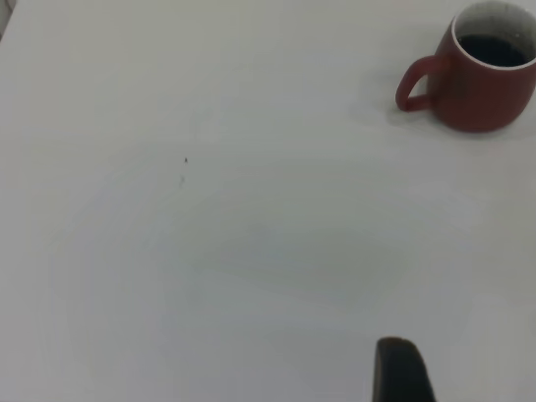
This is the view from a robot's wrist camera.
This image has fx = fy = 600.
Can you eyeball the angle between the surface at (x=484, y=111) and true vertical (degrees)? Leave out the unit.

1

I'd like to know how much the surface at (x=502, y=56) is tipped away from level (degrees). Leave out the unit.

25

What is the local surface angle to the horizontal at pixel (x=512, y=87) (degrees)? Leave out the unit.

88

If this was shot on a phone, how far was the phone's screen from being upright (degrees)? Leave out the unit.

61

